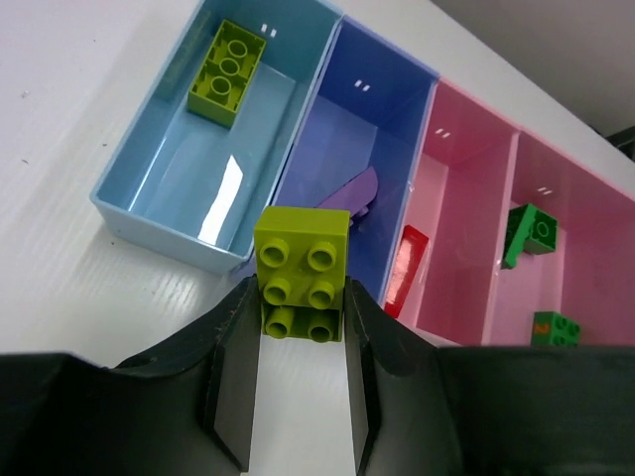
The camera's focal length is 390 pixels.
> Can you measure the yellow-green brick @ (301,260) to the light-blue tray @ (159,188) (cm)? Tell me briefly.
roughly 15.1 cm
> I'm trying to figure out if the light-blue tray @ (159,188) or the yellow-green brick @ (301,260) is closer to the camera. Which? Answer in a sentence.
The yellow-green brick is nearer.
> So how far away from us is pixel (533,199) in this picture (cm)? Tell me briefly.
About 35.0 cm from the camera.
